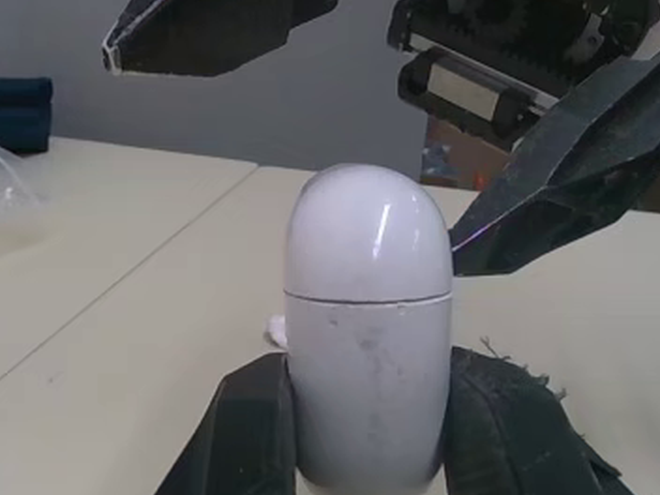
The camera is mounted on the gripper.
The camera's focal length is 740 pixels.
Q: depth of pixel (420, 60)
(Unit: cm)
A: 17.6 centimeters.
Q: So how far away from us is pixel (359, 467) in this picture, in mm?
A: 82 millimeters.
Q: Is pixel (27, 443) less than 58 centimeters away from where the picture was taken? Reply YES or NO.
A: YES.
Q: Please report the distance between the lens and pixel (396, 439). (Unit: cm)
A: 8.2 centimeters.
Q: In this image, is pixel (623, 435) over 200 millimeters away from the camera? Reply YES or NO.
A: YES.
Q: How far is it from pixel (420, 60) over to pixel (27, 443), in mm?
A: 219 millimeters.
